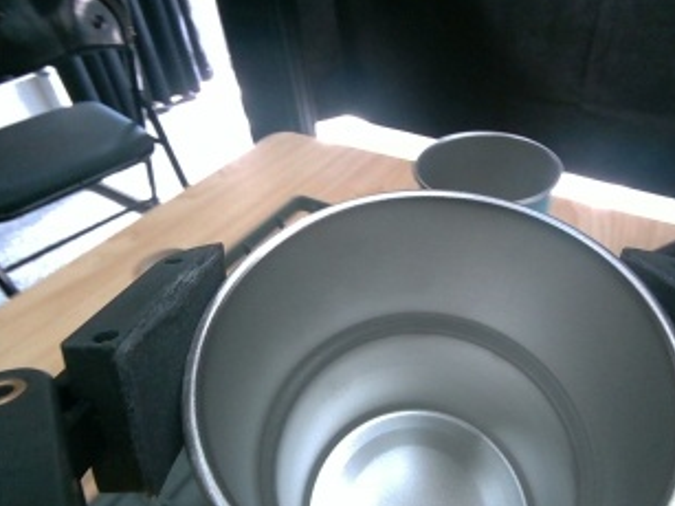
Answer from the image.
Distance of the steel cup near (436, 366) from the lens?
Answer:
107 millimeters
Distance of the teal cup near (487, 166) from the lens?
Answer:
308 millimeters
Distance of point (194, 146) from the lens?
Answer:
1990 millimeters
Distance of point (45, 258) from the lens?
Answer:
1437 millimeters
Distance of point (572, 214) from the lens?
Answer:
403 millimeters
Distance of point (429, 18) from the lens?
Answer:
1245 millimeters
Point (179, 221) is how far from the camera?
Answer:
470 millimeters
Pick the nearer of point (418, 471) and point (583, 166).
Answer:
Point (418, 471)
